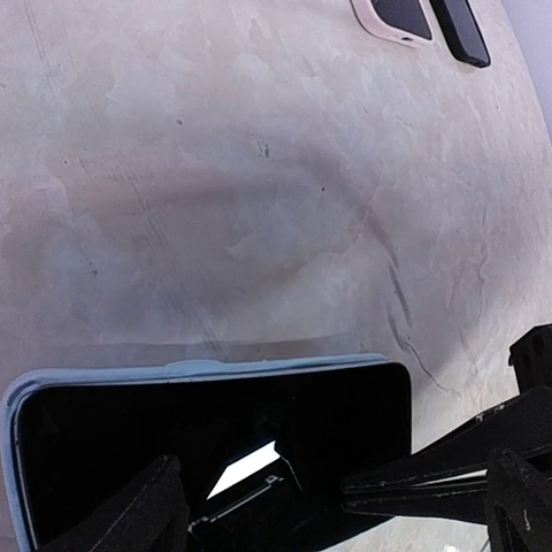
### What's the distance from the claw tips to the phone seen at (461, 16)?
14.8 in

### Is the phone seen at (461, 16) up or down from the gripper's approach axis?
up

